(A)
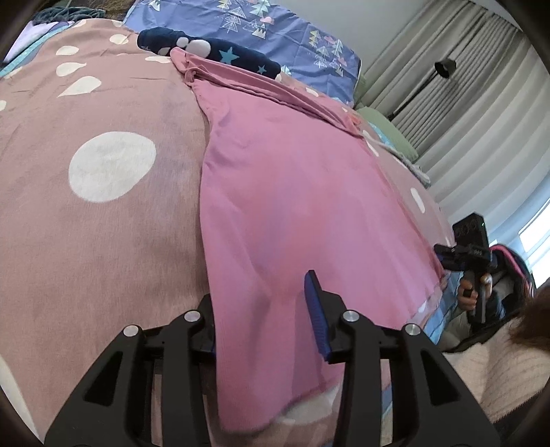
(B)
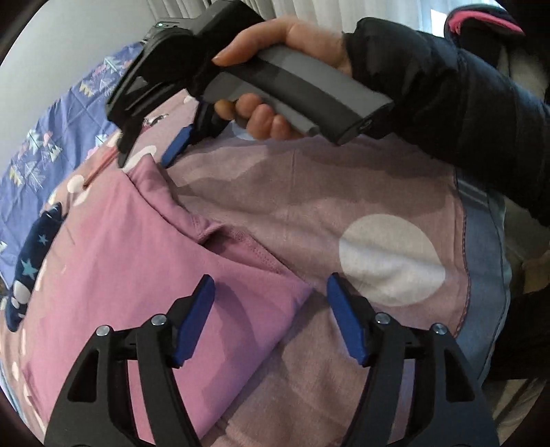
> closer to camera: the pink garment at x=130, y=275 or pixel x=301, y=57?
pixel x=301, y=57
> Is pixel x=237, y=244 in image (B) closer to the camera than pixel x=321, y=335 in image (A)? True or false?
false
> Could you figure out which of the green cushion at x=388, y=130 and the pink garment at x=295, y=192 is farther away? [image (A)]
the green cushion
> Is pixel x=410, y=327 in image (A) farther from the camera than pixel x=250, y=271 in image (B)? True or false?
false
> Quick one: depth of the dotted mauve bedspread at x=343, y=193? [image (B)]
148 mm
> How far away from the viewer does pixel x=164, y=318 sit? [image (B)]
73 mm
